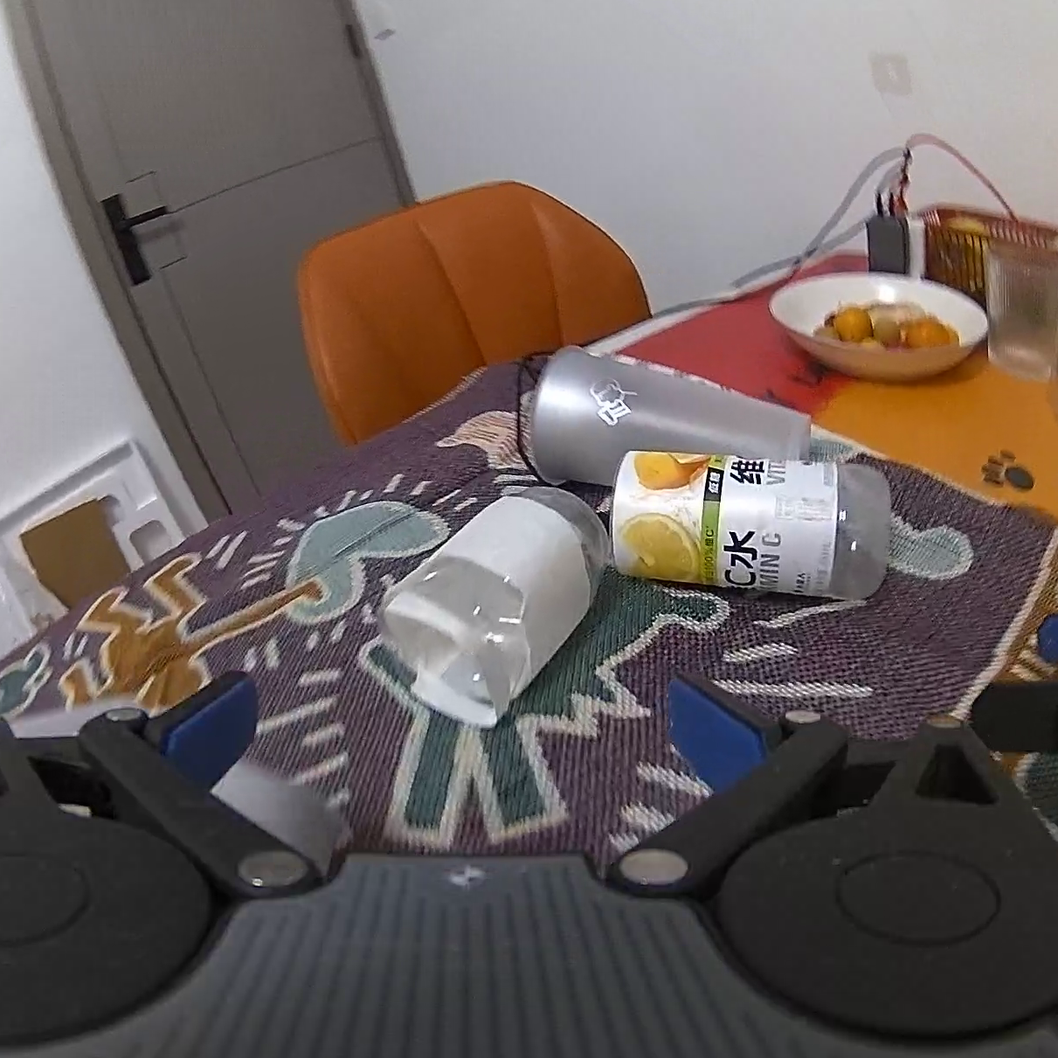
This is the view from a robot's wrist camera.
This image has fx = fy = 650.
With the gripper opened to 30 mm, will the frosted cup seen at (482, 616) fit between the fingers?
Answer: No
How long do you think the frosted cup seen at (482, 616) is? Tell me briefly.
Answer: I'd put the frosted cup seen at (482, 616) at 115 mm.
